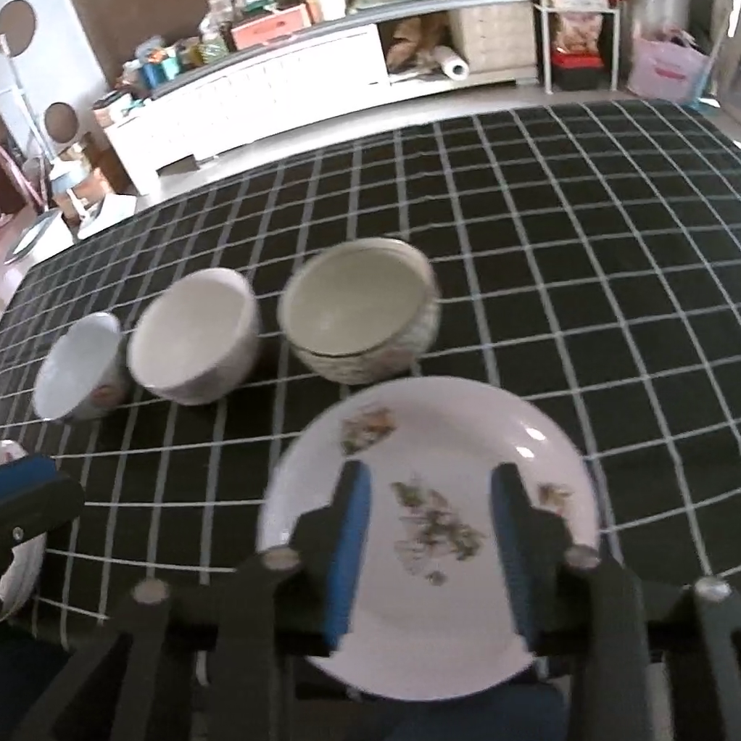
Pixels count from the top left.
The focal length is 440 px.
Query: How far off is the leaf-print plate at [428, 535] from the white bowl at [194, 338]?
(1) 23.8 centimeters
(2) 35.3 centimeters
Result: 1
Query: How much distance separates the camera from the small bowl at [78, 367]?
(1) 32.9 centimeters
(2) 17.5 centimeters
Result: 1
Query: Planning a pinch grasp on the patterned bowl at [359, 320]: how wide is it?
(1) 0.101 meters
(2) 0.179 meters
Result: 1
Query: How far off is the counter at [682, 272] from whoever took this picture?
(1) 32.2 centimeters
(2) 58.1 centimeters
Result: 1
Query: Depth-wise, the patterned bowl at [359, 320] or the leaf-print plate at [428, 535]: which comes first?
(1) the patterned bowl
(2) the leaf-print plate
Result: 2
